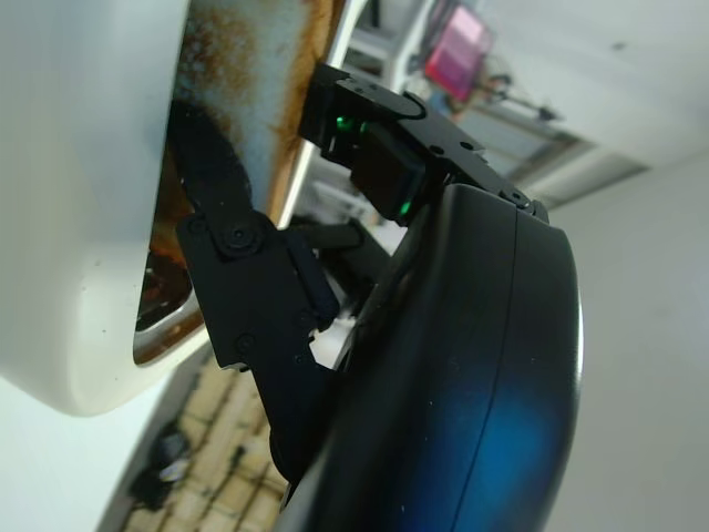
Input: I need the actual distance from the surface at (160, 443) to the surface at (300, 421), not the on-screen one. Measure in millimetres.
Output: ~3824 millimetres.
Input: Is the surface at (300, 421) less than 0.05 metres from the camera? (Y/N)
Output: N.
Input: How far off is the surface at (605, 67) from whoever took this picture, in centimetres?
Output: ~271.2 centimetres.
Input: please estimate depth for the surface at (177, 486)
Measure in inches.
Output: ~119.7 inches.
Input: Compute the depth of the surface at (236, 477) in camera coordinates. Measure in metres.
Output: ~2.991 metres.
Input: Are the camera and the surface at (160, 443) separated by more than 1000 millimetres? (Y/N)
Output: Y.
